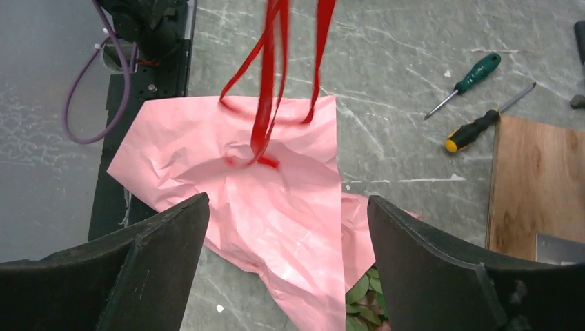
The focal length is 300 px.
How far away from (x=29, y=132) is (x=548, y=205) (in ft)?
2.617

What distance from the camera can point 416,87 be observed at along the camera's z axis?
49.0cm

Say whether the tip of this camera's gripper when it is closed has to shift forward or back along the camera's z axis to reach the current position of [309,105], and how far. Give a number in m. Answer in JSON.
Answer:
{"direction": "forward", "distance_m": 0.160}

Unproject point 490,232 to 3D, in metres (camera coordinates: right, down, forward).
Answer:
(0.270, 0.095, 0.416)

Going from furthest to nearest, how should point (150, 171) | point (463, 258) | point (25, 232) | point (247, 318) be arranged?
point (25, 232), point (247, 318), point (150, 171), point (463, 258)

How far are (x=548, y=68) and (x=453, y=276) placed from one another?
0.606 meters

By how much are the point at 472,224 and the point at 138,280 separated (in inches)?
18.02

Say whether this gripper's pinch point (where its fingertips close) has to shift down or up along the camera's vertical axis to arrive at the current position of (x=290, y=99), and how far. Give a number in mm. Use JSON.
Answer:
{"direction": "up", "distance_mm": 86}

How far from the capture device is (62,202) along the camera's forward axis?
0.442 meters

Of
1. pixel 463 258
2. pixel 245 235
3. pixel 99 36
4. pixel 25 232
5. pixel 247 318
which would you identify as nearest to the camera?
pixel 463 258

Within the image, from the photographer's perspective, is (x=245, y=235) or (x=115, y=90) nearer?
(x=245, y=235)

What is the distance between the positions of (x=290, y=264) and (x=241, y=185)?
10.9 cm

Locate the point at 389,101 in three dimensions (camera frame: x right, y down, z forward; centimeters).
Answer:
(14.8, -10.2, 48.4)

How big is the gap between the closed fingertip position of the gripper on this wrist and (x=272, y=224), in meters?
0.200

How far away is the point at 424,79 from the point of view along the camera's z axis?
494 millimetres

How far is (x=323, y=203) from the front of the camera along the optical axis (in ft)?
1.087

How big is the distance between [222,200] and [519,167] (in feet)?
1.401

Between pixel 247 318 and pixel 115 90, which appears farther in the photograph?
pixel 115 90

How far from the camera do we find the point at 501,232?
414mm

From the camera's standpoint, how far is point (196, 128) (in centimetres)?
33.5

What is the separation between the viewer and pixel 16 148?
1.533ft

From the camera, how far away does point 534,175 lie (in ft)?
1.424

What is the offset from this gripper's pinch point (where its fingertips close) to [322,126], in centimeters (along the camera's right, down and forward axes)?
(3.0, -5.6, 14.7)

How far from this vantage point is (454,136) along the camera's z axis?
0.439 m

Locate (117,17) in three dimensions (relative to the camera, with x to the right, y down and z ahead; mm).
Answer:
(-238, -194, 391)

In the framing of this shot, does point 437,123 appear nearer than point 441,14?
Yes

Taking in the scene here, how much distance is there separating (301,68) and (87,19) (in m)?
0.399
